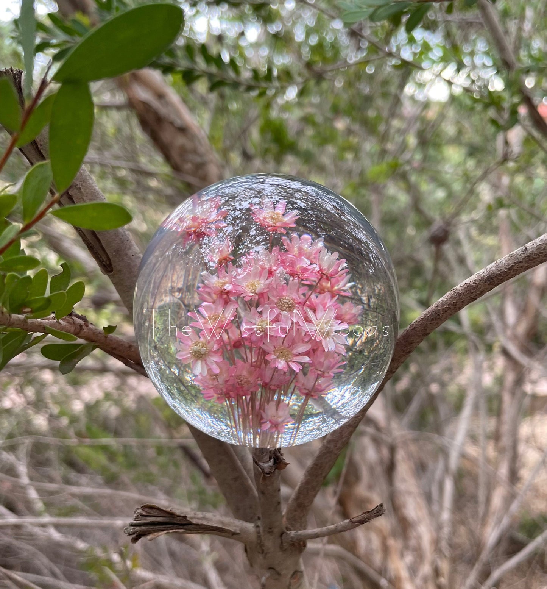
**How long is the small branch stub at column 184, row 524 in actual size? Reply in plain English.**
The span of the small branch stub at column 184, row 524 along its longest direction is 4 cm.

**Looking at this photo, is the glass orb or the green leaf at column 123, row 43 farther from where the picture was taken? Reply in plain English.**
Depth comparison of the glass orb and the green leaf at column 123, row 43: the farther is the glass orb.

**Test: the glass orb width greater than 4 cm?**
Yes.

**Any idea how wide the pink flower cluster is? Reply in plain English.**
The span of the pink flower cluster from edge to edge is 5 cm.

